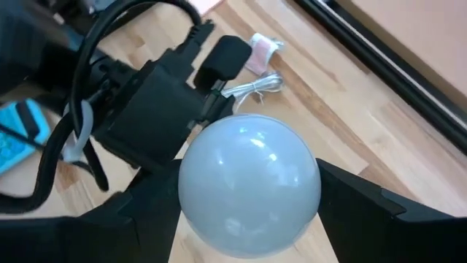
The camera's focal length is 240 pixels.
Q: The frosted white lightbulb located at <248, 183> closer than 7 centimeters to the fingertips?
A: Yes.
